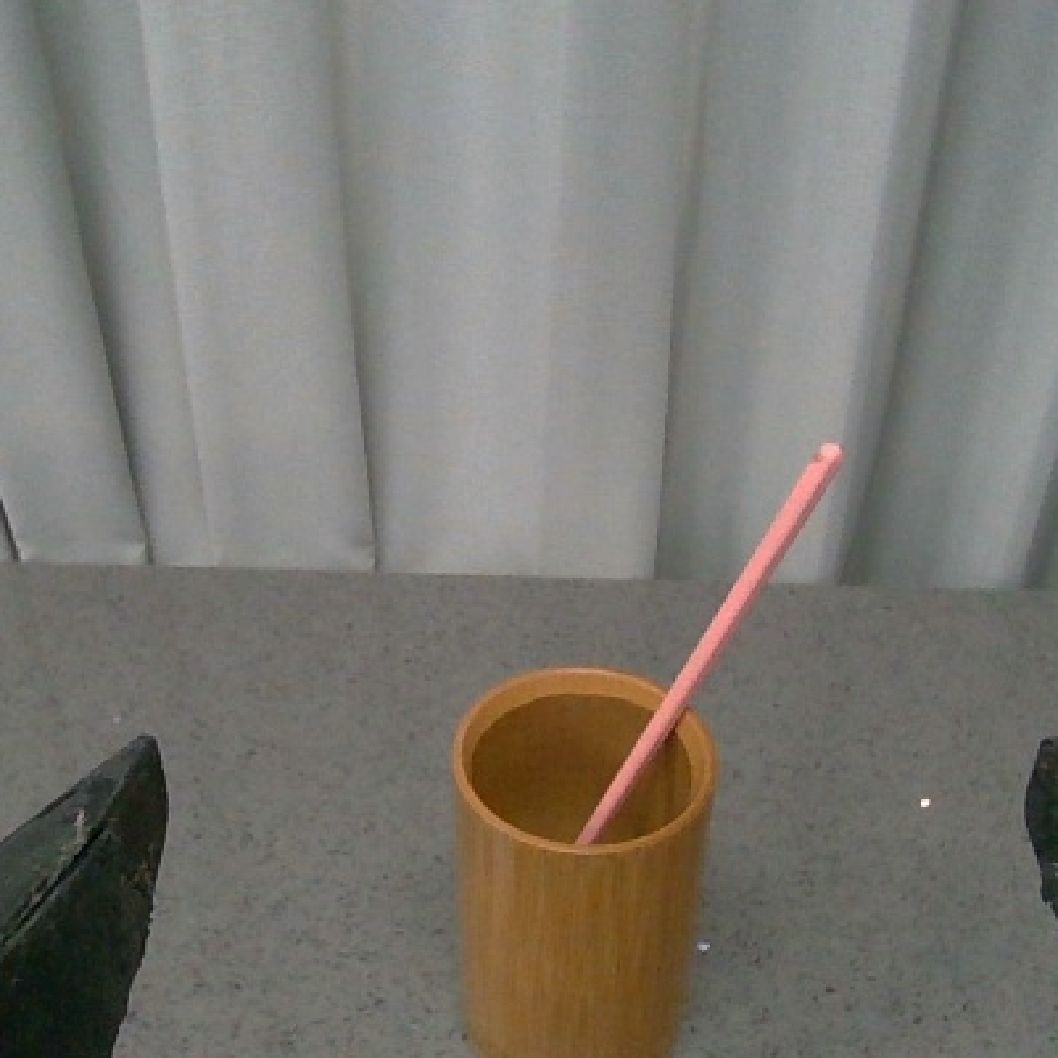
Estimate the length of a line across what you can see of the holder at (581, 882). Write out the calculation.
Actual size ≈ 7.1 cm
Opposite edges: (460, 889), (697, 889)
Size in the image = 697 - 460 = 237 px
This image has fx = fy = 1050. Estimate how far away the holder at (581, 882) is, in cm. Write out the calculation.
Depth = focal length · actual size / size in the image = 1050 · 7.1 / 237 = 31.5 cm
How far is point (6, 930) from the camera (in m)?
0.073
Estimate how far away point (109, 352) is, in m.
0.590
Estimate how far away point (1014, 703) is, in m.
0.530
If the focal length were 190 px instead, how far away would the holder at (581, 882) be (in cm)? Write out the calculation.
Depth = focal length · actual size / size in the image = 190 · 7.1 / 237 = 5.7 cm
